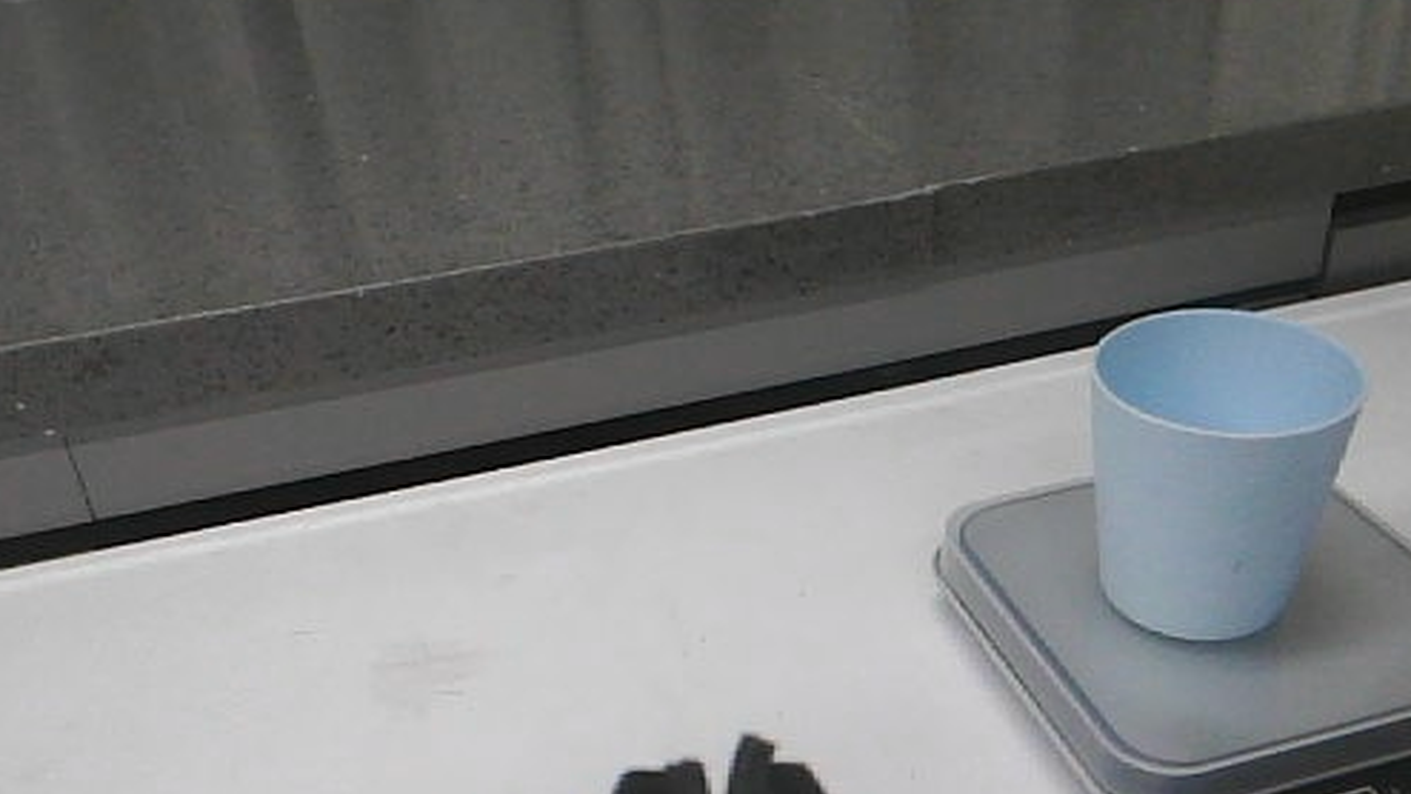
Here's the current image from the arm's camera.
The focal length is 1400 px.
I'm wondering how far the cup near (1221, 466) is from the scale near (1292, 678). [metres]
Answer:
Around 0.078 metres.
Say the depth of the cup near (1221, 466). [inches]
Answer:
15.2 inches, roughly.
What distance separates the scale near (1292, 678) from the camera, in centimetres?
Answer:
Around 42.2 centimetres.
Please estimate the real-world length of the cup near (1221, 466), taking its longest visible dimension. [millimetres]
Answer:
Around 101 millimetres, longest side.
